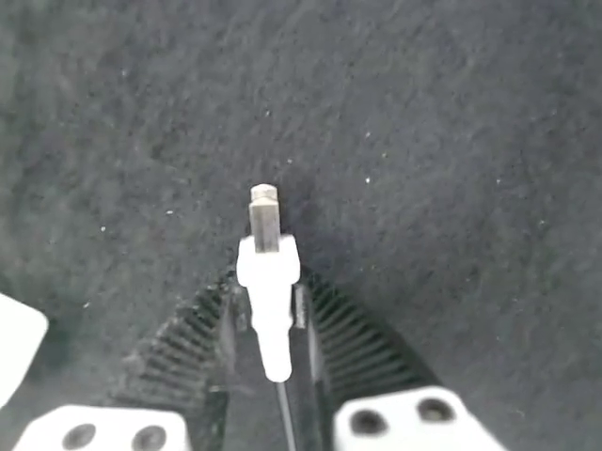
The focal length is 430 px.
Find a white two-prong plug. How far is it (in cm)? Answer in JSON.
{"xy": [265, 272], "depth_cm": 11.1}
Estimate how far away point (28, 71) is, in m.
0.10
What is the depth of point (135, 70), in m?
0.10
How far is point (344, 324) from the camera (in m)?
0.10
